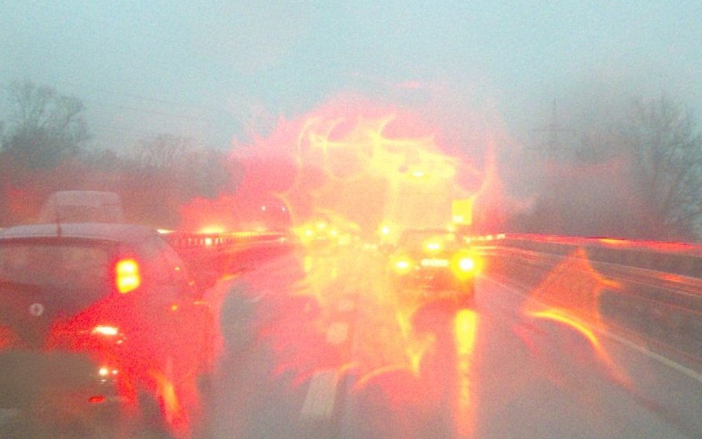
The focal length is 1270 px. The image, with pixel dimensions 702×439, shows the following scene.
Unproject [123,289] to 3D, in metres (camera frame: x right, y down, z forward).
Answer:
(-1.39, 0.41, 7.79)

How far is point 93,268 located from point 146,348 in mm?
569

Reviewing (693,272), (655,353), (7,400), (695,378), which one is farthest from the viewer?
(693,272)

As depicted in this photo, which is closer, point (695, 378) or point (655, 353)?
point (695, 378)

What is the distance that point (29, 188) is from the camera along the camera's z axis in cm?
752

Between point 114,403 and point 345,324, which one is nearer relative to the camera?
point 114,403

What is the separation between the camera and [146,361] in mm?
7748

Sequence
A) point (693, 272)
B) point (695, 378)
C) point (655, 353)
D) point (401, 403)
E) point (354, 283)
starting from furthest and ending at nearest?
point (354, 283) > point (693, 272) > point (655, 353) > point (695, 378) > point (401, 403)

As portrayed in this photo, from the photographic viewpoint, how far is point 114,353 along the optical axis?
760cm

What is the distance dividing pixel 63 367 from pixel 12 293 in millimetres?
524

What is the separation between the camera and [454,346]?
24.1 metres

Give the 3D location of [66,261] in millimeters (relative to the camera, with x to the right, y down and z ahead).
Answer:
(-1717, 243, 7707)

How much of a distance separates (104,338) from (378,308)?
1644cm

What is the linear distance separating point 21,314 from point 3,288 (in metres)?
0.19

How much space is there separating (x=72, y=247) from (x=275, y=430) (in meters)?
2.51

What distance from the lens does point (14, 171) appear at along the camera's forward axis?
760cm

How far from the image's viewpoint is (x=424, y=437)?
29.7ft

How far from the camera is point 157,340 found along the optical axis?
7.75 metres

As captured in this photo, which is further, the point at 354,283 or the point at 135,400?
the point at 354,283

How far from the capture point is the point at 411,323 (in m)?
24.0

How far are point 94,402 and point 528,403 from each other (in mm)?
4605

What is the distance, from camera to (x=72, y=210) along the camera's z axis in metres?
7.61

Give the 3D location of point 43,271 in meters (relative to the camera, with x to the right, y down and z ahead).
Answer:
(-1.84, 0.30, 7.62)
